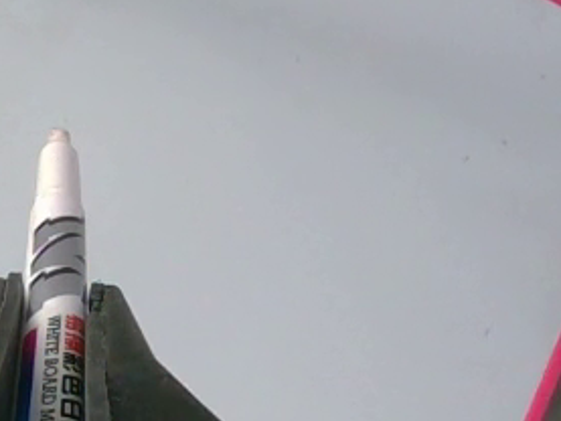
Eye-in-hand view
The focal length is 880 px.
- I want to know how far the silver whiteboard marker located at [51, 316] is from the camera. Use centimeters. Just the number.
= 11.6
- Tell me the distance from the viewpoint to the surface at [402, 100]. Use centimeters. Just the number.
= 37.4
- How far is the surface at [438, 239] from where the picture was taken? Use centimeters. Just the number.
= 37.3
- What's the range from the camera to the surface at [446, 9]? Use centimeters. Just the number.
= 38.4
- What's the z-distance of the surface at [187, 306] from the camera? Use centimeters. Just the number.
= 33.8
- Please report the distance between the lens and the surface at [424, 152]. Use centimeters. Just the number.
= 37.4
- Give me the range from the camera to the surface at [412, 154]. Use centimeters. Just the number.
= 37.3
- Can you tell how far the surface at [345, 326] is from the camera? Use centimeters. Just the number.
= 35.7
